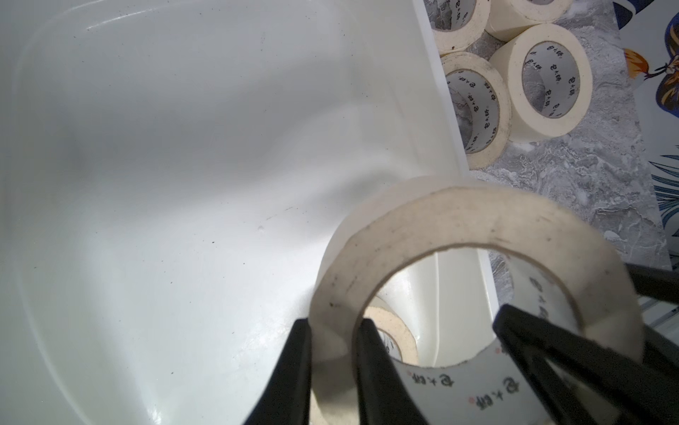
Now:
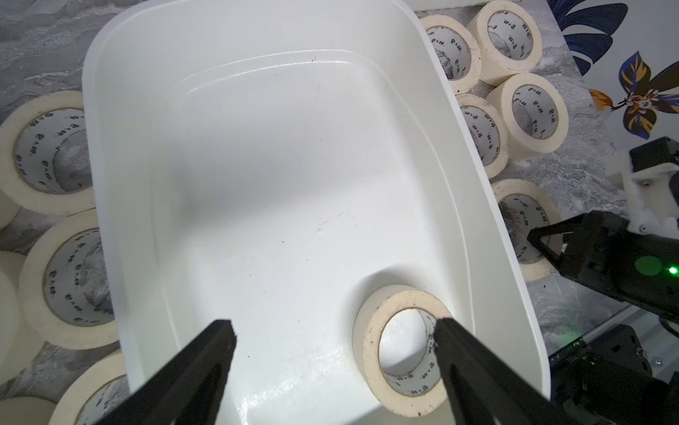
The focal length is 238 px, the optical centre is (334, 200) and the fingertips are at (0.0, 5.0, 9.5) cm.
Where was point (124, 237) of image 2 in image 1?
out of view
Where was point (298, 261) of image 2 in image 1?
[231, 265]
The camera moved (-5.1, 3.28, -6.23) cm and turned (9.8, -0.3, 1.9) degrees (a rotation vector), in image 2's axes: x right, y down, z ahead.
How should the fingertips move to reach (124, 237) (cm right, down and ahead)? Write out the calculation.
Match in image 1: out of view, so can't triangulate
Depth: about 17.9 cm
Right of the camera = (x - centre x) * depth / focal length = (124 - 334) * 17.9 / 238 = -15.8 cm
Down from the camera = (y - centre y) * depth / focal length = (237 - 200) * 17.9 / 238 = 2.8 cm
From the fingertips = (right, down, depth) - fingertips = (-15.8, 2.8, 17.9) - (0.0, 5.0, 9.5) = (-15.8, -2.2, 8.4) cm
Between the fingers? no
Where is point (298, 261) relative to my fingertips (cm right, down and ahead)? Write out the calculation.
Match in image 1: (231, 265)
Lens distortion: small
With the camera's turn undone = (231, 265) rotated by (-9.8, 0.3, -1.9) degrees = (229, 315)
Shift in x = 229 - 298 = -69 px
Pixels from centre = 229 - 334 = -105 px
Depth = (focal length * move right - pixels from centre * move ahead) / shift = (238 * (-5.1) - (-105) * (-6.23)) / (-69) = (-1213.8 - 654.15) / (-69) = -1867.95 / (-69) = 27.1 cm
Right of the camera: about -4.1 cm
Down from the camera: about 6.5 cm
From the fingertips = (right, down, depth) - fingertips = (-4.1, 6.5, 27.1) - (0.0, 5.0, 9.5) = (-4.1, 1.5, 17.6) cm
Between the fingers? no
